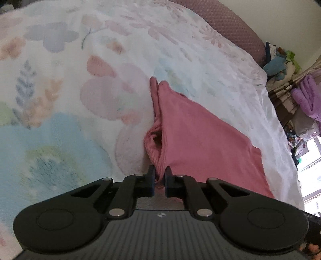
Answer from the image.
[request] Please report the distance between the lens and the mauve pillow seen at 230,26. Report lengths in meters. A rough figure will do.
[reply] Roughly 1.35 meters.
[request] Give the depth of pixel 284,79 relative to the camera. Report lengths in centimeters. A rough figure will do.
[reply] Its depth is about 137 centimeters.
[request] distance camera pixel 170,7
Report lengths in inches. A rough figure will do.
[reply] It's 44 inches away.
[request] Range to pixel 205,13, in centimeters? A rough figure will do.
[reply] The depth is 130 centimeters.
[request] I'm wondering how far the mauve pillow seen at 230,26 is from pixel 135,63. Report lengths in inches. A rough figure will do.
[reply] Straight line: 70 inches.
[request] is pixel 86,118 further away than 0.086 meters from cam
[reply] Yes.
